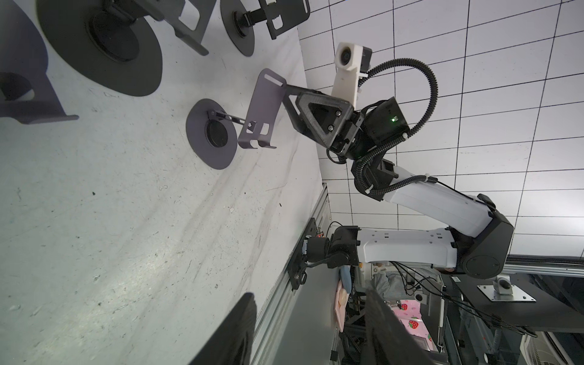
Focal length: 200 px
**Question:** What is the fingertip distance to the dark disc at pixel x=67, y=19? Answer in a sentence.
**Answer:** The fingertips are 24.3 centimeters from the dark disc at pixel x=67, y=19.

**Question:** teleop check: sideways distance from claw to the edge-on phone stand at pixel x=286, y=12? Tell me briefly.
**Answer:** About 2.4 centimeters left, I think.

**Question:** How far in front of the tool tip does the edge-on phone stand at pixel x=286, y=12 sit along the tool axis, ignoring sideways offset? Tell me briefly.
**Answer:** 33.6 centimeters.

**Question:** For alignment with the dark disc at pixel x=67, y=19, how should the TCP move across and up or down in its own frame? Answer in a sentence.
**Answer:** To center the dark disc at pixel x=67, y=19 on the tool axis, the gripper moves 17.1 centimeters left and 12.0 centimeters up.

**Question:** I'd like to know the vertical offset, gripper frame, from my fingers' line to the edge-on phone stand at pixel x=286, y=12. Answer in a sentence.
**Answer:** Jog 16.8 centimeters up.

